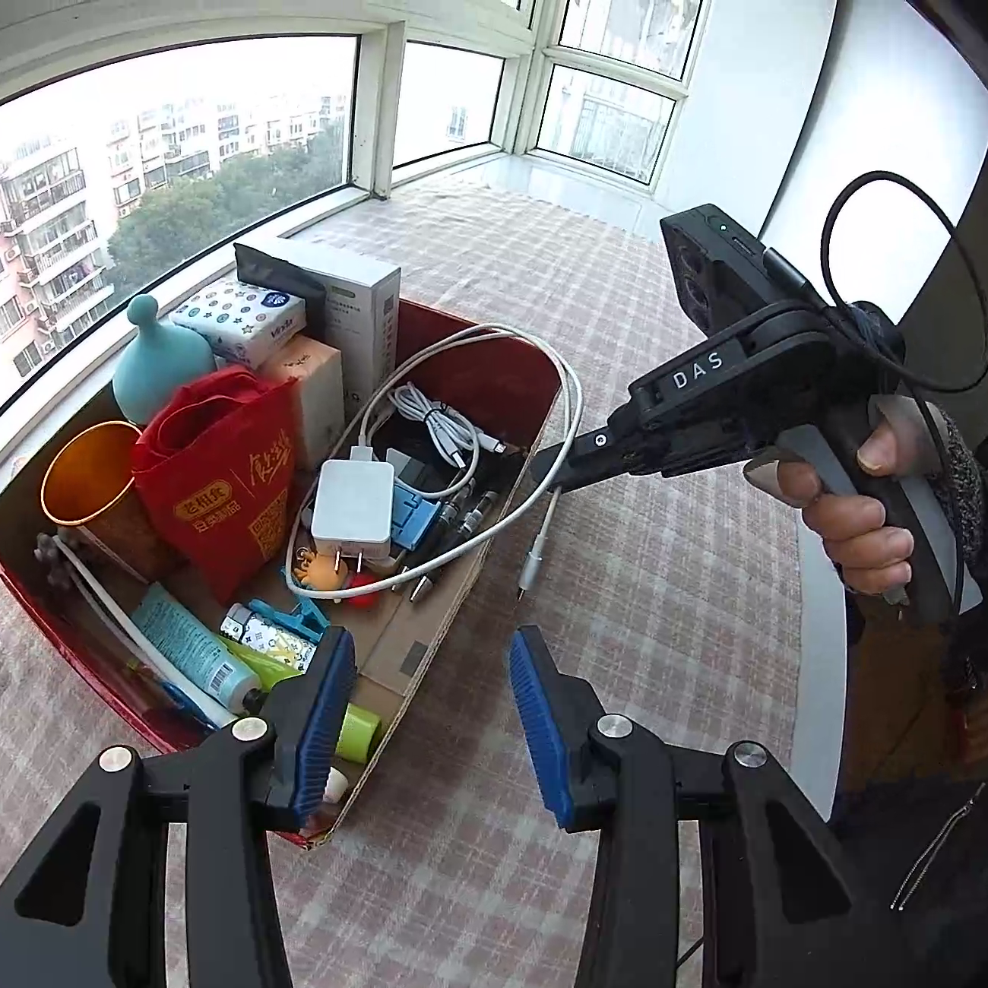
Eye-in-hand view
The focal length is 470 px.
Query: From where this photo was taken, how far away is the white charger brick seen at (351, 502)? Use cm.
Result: Estimated at 26.0 cm.
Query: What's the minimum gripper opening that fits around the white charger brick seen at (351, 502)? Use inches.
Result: My estimate is 1.7 in.
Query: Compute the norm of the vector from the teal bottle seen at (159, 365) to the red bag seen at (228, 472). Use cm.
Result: ~6.9 cm
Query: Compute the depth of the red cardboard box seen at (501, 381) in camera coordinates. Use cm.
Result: Depth: 31.0 cm.
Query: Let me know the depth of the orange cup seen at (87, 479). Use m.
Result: Roughly 0.217 m from the viewpoint.
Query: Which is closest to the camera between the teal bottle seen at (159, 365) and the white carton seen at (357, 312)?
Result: The teal bottle, by the look of it.
